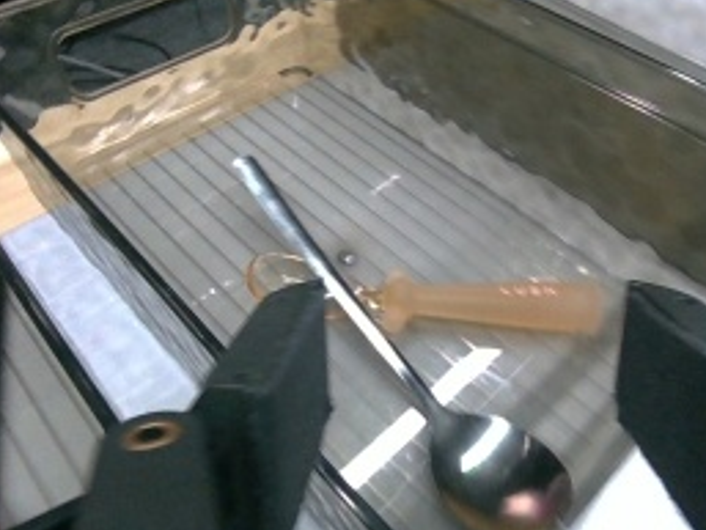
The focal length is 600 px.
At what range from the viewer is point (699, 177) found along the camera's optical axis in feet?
0.613

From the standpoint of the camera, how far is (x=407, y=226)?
0.259m

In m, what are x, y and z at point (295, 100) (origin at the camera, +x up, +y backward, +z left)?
(0.086, -0.320, 0.029)

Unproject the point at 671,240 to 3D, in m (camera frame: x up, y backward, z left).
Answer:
(0.010, -0.217, -0.123)

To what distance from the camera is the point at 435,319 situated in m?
0.227

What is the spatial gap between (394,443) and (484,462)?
0.034m

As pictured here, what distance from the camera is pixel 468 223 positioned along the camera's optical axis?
0.846 ft

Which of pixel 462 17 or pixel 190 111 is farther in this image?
pixel 190 111

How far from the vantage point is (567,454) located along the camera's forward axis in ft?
0.622

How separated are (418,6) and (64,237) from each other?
0.573 ft

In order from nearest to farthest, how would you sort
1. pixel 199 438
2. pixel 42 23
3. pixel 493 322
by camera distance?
pixel 199 438 < pixel 493 322 < pixel 42 23

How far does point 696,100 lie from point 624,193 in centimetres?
4.2

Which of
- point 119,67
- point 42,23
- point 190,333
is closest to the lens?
point 190,333

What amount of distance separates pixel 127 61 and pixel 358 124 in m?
0.107

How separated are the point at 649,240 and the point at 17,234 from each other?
0.850 feet

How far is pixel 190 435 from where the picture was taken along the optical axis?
6.7cm

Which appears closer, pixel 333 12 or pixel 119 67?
pixel 119 67

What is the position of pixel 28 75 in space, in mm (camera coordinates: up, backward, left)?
(75, -256, 128)

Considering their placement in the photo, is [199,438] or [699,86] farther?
[699,86]

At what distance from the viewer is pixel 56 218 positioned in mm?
262

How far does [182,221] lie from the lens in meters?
0.267

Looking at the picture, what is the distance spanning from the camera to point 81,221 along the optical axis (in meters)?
0.197
